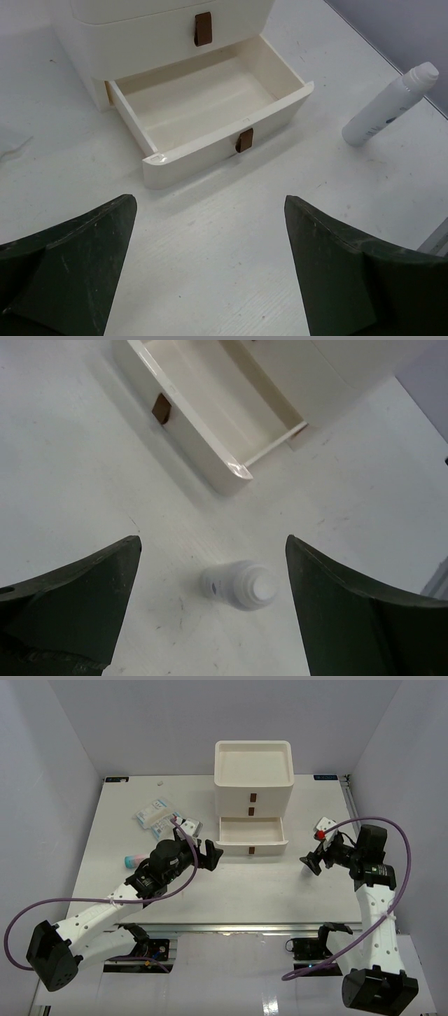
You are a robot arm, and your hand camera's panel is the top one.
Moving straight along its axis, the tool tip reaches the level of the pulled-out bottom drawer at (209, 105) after 0.27 m.
